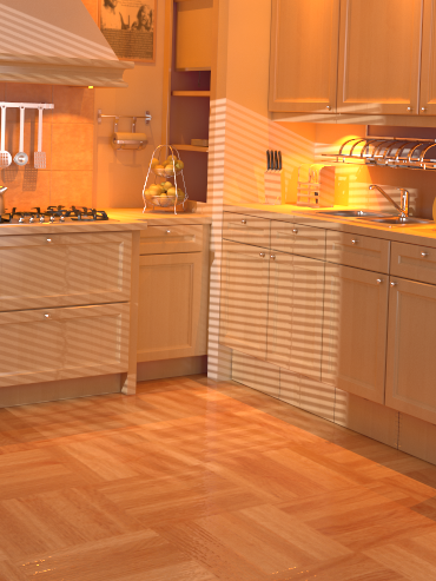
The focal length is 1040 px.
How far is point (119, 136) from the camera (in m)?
5.855
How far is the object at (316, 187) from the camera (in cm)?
557.4
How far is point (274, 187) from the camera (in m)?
5.576
